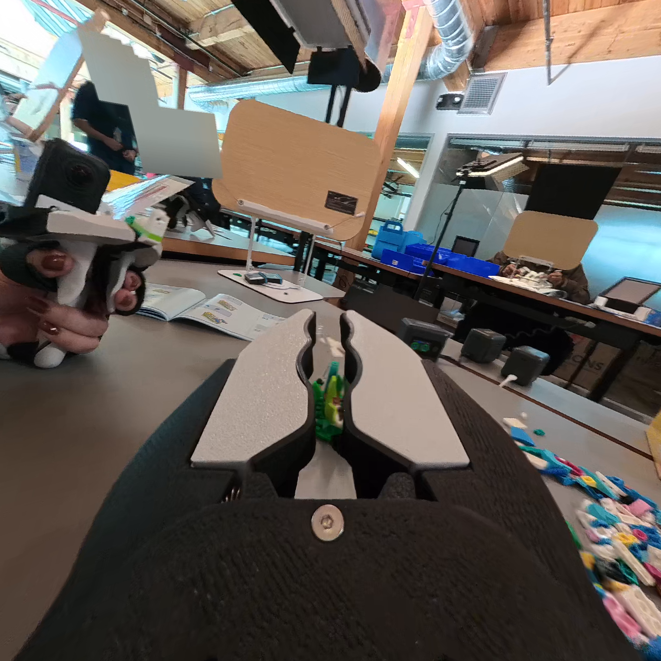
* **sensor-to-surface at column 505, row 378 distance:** 52cm
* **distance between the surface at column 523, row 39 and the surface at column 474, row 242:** 251cm
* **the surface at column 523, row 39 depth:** 297cm
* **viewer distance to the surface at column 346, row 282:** 318cm
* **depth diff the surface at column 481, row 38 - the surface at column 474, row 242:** 70cm
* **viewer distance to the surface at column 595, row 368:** 295cm
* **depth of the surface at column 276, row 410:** 8cm
